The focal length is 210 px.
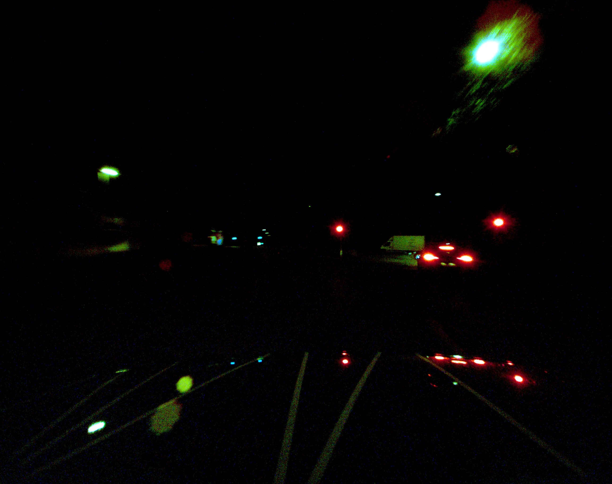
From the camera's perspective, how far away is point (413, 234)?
1788 inches

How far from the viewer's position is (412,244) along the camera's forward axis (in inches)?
1283

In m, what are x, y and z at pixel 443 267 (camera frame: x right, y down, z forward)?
(5.30, 0.90, 8.36)

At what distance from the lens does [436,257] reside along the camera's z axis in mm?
8870

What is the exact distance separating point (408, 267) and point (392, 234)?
3097 centimetres

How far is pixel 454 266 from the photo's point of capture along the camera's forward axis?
8234 mm

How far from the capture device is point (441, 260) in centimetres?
846

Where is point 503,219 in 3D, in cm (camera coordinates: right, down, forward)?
(5134, -645, 5630)

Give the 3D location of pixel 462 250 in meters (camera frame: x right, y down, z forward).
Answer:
(30.06, 1.13, 41.66)

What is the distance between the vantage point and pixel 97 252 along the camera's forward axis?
1357cm

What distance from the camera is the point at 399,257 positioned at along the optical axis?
106 ft

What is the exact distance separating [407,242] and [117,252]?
3417 cm

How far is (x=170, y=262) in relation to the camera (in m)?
15.8

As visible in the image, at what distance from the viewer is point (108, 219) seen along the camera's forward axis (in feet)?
49.8
